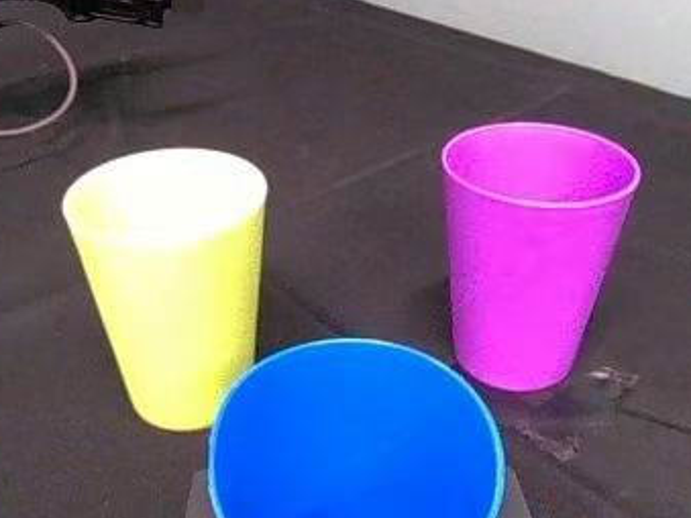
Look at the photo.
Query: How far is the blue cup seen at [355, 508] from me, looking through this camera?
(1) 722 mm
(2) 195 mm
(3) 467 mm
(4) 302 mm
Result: 2
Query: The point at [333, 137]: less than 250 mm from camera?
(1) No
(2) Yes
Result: 1
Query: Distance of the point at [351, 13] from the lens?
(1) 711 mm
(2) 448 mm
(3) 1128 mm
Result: 1
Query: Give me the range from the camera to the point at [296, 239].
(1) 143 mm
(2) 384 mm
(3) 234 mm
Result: 2
